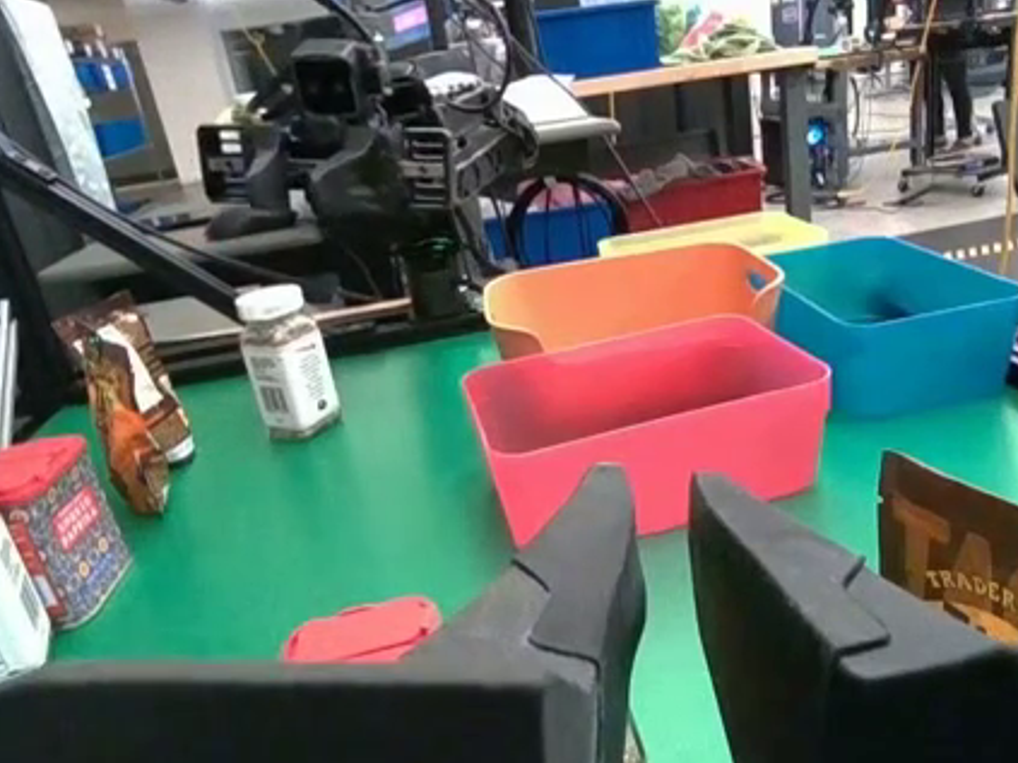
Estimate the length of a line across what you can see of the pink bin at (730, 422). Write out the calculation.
True size ≈ 17.4 cm
Edge pixels: (489, 467), (828, 393)
Size in pixels = sqrt((828 - 489)^2 + (467 - 393)^2) = 347 px
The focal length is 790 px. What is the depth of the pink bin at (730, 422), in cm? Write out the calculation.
Depth = focal length * true size / size in pixels = 790 * 17.4 / 347 = 39.6 cm
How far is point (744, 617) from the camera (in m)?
0.080
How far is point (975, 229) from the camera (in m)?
3.839
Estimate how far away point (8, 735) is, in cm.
3.5
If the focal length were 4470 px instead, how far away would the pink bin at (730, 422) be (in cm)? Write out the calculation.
Depth = focal length * true size / size in pixels = 4470 * 17.4 / 347 = 224.1 cm
